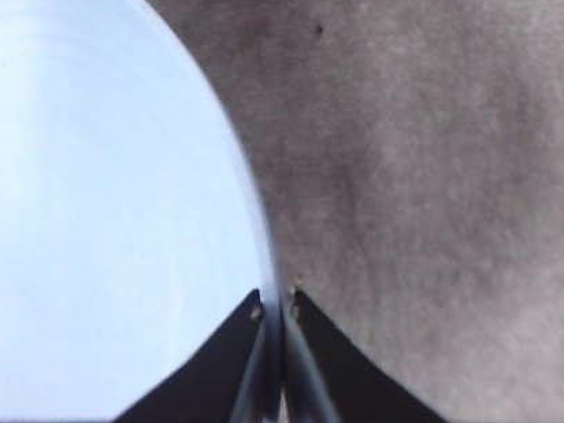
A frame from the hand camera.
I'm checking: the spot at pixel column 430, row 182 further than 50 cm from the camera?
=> No.
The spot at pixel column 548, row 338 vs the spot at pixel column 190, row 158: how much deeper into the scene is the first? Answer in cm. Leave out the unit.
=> 3.8
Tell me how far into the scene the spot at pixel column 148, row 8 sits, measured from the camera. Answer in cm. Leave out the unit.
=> 15.0
